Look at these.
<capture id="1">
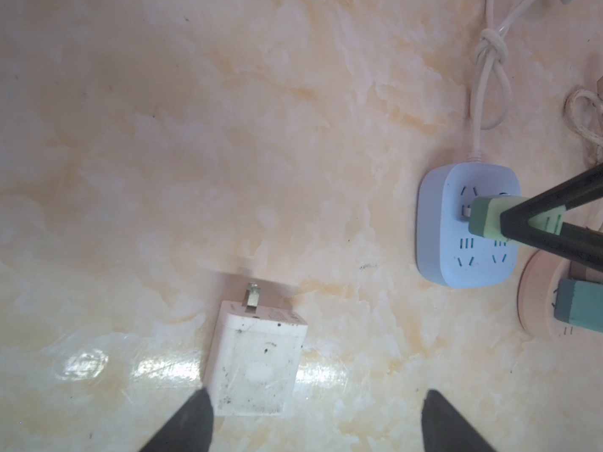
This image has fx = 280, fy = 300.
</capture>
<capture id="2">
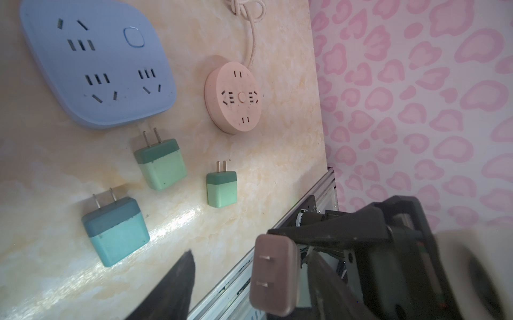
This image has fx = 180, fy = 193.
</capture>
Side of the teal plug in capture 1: right.
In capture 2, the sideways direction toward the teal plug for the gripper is left.
